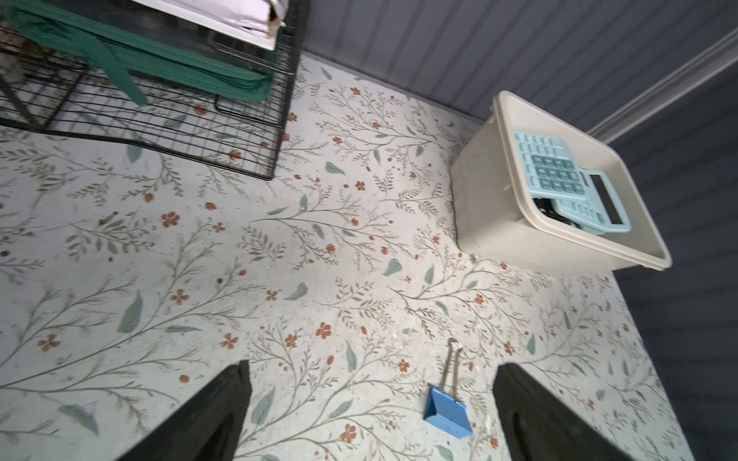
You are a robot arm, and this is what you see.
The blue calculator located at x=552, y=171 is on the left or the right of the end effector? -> Right, no doubt.
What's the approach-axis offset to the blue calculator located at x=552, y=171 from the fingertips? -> Close to 30.8 cm.
